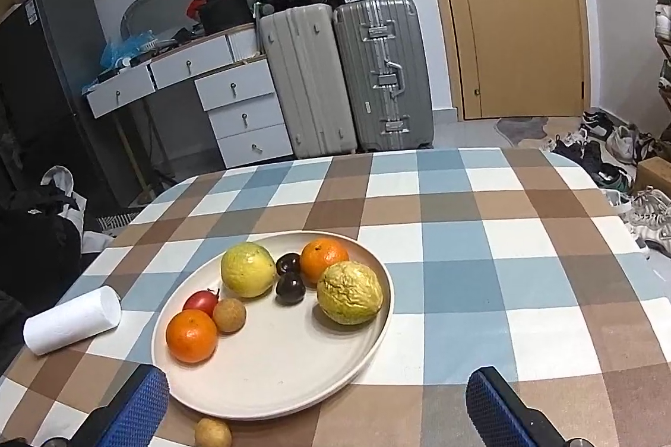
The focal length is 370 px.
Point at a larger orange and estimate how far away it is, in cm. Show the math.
Position in the image: (189, 332)
Edge pixels: (191, 309), (191, 363)
Apparent span = 363 - 309 = 54 px
Real span ≈ 4.2 cm
Depth = focal length × real span / apparent span = 370 × 4.2 / 54 = 28.8 cm
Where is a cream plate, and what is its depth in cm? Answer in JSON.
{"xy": [288, 357], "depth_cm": 26.7}
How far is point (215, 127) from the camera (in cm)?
158.3
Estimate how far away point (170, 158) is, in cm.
208.8
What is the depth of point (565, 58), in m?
1.504
